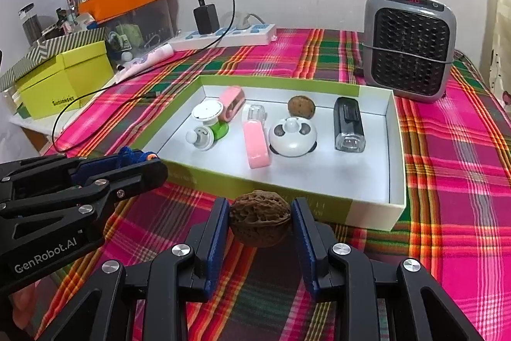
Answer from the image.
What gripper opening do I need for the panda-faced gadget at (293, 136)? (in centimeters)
I'd put it at 4.6 centimeters.

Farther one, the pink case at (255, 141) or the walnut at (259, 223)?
My answer is the pink case.

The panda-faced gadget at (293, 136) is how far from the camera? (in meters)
The camera is 0.215 meters from the panda-faced gadget at (293, 136).

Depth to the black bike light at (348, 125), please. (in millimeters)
It's 211 millimeters away.

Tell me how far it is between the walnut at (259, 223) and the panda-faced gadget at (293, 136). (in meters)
Somewhere around 0.122 meters.

